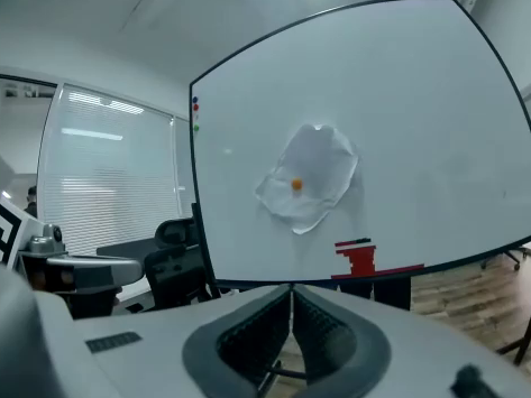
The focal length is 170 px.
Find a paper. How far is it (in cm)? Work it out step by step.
Location: (309, 176)
Endpoints: (278, 218), (342, 134)
Span in the image = sqrt((342 - 278)^2 + (218 - 134)^2) = 106 px
True span: about 29.3 cm
Depth = focal length * true span / span in the image = 170 * 29.3 / 106 = 47.0 cm
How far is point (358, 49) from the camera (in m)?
0.391
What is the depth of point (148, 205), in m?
1.468
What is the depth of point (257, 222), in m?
0.525
